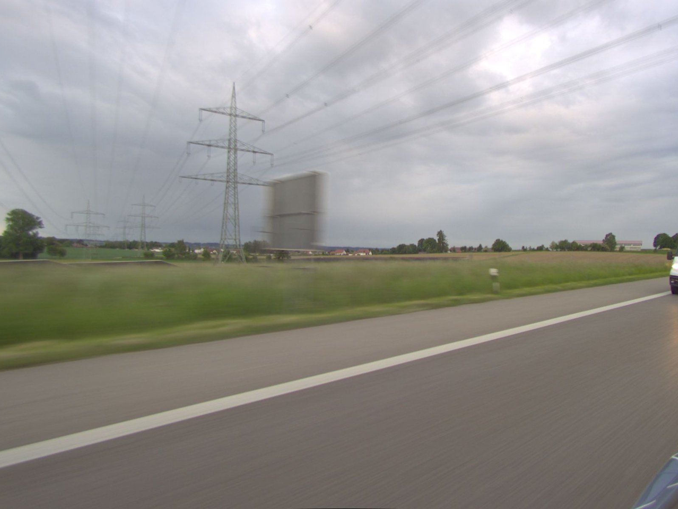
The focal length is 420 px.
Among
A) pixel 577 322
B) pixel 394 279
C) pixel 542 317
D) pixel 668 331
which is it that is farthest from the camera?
pixel 394 279

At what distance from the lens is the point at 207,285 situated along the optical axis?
1106 centimetres

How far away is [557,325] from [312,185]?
6.64 meters

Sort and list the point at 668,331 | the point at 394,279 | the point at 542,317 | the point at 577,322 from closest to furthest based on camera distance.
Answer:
the point at 668,331 → the point at 577,322 → the point at 542,317 → the point at 394,279

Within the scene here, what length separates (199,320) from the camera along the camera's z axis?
371 inches

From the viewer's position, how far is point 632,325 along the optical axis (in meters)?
8.52

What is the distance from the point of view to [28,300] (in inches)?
291

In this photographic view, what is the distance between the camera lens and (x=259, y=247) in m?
12.5

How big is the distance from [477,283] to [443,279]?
5.49 feet

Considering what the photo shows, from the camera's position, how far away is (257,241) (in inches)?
487

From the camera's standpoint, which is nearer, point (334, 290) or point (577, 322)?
point (577, 322)

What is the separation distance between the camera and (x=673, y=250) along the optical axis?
1624cm

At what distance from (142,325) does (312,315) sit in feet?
11.7

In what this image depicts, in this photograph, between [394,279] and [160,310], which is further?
[394,279]

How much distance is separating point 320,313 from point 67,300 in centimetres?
527

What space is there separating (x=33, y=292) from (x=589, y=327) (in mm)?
11483

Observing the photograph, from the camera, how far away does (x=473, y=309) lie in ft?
36.9

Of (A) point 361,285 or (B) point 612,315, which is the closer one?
(B) point 612,315

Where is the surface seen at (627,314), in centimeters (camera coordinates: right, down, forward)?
(701, 139, 1009)

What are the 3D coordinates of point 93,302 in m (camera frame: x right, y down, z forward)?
(-5.65, 1.05, 9.81)

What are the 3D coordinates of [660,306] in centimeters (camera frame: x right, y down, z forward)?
(896, 140, 1154)

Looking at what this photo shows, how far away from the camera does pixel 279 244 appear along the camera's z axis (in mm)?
12665

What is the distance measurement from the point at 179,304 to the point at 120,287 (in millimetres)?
2057
